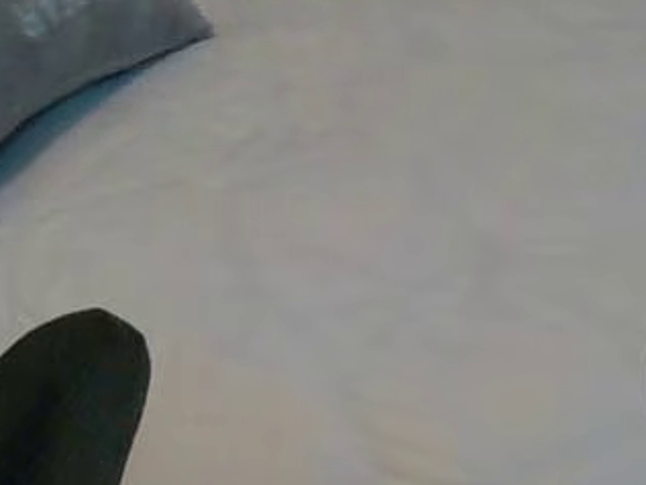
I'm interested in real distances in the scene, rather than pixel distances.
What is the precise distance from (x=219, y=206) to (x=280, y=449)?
6.44 inches

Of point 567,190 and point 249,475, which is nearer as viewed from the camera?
point 249,475

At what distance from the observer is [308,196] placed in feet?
1.459

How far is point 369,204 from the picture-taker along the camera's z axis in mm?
435

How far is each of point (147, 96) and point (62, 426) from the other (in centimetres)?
51.2

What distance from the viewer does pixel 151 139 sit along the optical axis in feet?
1.685

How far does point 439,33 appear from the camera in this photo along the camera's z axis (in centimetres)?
60.9

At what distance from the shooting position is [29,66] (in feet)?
1.675

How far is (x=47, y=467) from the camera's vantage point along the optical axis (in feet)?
0.231

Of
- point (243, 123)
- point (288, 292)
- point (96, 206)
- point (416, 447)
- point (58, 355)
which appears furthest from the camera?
point (243, 123)

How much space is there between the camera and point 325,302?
376 millimetres

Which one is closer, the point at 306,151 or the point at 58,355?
the point at 58,355

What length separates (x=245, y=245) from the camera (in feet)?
1.358

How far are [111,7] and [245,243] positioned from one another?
0.791 feet

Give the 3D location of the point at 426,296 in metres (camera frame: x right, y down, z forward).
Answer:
(0.047, 0.025, 0.374)

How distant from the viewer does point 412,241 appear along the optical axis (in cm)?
40.6

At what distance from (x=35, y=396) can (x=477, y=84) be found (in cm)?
49.0

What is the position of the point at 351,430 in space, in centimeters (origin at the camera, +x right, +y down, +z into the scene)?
(1.1, 7.3, 31.9)

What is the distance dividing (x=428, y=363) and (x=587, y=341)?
0.066 meters

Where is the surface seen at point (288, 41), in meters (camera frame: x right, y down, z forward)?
(-0.024, -0.145, 0.622)

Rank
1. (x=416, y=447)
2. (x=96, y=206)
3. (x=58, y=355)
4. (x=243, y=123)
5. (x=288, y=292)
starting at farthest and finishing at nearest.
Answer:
(x=243, y=123), (x=96, y=206), (x=288, y=292), (x=416, y=447), (x=58, y=355)

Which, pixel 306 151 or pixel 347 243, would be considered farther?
pixel 306 151

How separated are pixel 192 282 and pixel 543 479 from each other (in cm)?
18.4
